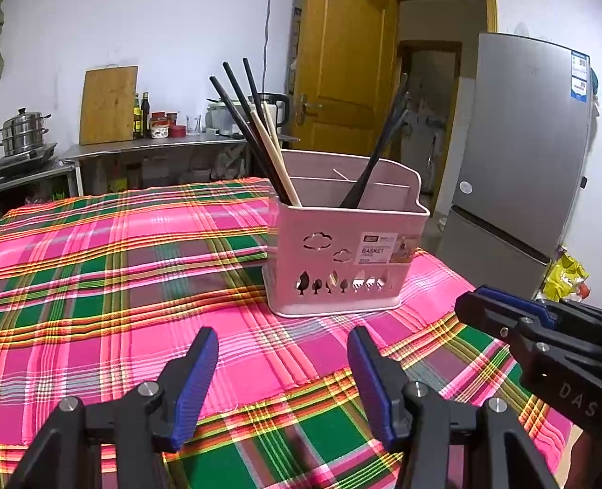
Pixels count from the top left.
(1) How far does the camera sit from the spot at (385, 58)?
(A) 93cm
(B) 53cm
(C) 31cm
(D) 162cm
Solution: D
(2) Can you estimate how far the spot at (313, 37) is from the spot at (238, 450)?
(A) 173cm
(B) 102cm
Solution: A
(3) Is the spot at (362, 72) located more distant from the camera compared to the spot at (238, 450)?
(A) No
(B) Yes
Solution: B
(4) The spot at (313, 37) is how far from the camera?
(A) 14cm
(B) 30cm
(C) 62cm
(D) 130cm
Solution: D
